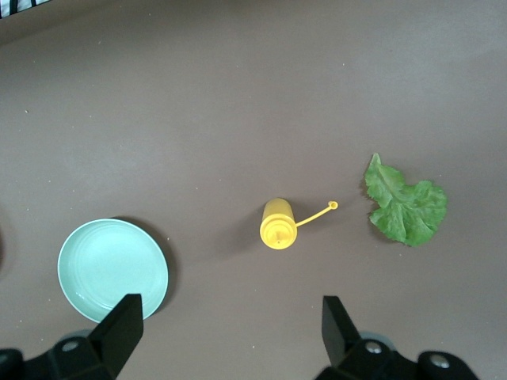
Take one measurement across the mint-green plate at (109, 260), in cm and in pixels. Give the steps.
Actual span ~ 19.6 cm
Edge pixels: (58, 273), (166, 266)
Apparent span = sqrt((166 - 58)**2 + (273 - 266)**2) = 108 px
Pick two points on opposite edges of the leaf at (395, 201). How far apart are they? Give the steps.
Actual span ~ 13.6 cm
Edge pixels: (368, 187), (438, 224)
Apparent span = sqrt((438 - 368)**2 + (224 - 187)**2) = 79 px
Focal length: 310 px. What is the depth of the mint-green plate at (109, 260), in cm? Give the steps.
Depth = focal length * actual span / apparent span = 310 * 19.6 / 108 = 56.3 cm
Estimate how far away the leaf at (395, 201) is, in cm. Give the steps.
Depth = focal length * actual span / apparent span = 310 * 13.6 / 79 = 53.4 cm
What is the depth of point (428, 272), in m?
0.532
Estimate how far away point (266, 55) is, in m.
0.498
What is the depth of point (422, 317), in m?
0.543
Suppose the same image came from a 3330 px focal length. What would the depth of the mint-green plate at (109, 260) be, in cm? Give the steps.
Depth = focal length * actual span / apparent span = 3330 * 19.6 / 108 = 604.3 cm
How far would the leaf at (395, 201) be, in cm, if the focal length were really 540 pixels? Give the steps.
Depth = focal length * actual span / apparent span = 540 * 13.6 / 79 = 93.0 cm
